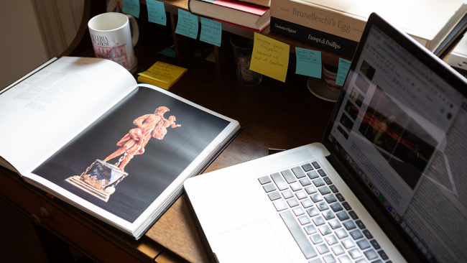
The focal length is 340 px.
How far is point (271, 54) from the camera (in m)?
0.773
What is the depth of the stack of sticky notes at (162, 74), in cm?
91.1
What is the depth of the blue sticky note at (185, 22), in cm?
85.4
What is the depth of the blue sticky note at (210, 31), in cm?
81.9
